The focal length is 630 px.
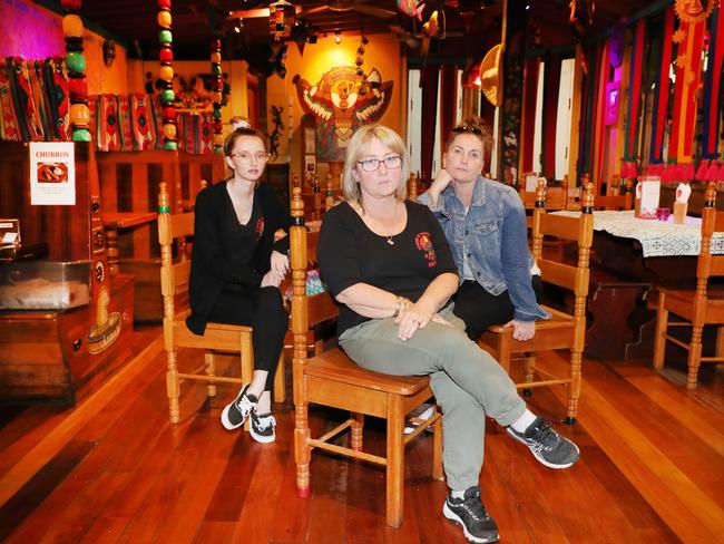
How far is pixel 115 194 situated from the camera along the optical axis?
4.90m

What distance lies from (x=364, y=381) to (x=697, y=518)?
1.20 metres

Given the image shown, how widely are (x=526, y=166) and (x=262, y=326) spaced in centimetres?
900

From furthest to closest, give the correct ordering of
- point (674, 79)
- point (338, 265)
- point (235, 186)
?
point (674, 79)
point (235, 186)
point (338, 265)

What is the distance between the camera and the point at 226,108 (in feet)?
35.6

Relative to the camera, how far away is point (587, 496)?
2.23 meters

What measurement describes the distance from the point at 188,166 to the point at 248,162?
9.09 feet

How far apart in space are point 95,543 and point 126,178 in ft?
11.4

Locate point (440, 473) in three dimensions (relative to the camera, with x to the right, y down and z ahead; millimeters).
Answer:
(291, 744, 2342)

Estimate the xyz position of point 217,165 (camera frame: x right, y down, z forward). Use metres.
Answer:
(-1.24, -0.91, 5.42)

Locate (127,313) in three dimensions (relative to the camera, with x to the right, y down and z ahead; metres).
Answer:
(-1.43, 0.25, 3.86)

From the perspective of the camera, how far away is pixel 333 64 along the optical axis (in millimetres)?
11070

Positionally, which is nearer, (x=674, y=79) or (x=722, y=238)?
(x=722, y=238)

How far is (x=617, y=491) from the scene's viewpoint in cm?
226

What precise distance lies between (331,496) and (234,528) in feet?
1.19

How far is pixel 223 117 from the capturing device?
10.7 meters

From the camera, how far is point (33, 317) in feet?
9.57

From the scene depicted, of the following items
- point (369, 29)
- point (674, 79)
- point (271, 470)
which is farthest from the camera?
point (369, 29)

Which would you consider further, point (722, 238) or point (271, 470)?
point (722, 238)

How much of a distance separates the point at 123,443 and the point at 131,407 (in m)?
0.42

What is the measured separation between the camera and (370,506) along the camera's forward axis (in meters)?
2.15

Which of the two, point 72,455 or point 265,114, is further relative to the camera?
point 265,114

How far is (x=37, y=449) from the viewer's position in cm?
256
